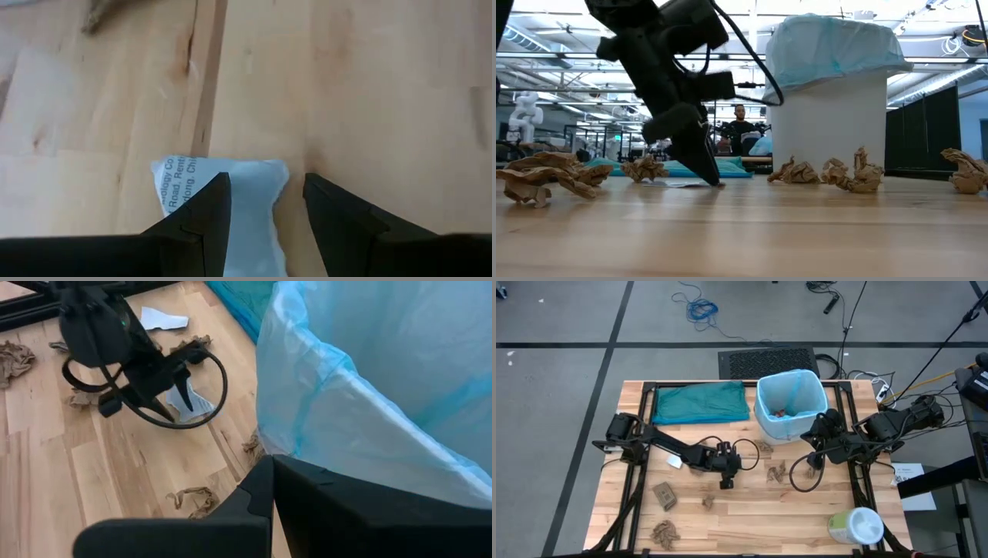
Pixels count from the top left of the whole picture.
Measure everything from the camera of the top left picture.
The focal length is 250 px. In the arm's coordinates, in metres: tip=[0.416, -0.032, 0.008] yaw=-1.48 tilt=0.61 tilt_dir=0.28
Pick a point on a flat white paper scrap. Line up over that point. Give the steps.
Flat white paper scrap: at (248, 201)
Spot straight below the gripper: (271, 185)
Gap right in the image ≈ -0.011 m
Gap up in the image ≈ -0.007 m
Image right, in the arm's axes = (cos(yaw), sin(yaw)) = (cos(-1.48), sin(-1.48)) = (0.091, -0.996)
Image up, in the arm's axes = (-sin(yaw), cos(yaw)) = (0.996, 0.091)
Move = gap right * image right + gap up * image up = -0.011 * (0.091, -0.996) + (-0.007) * (0.996, 0.091) = (-0.008, 0.010) m
Goal = tip + move = (0.416, -0.032) + (-0.008, 0.010) = (0.408, -0.022) m
Length of the move = sqrt((-0.008)^2 + 0.010^2) = 0.013 m
Already lined up (within 0.02 m)? 0.013 < 0.02, so yes
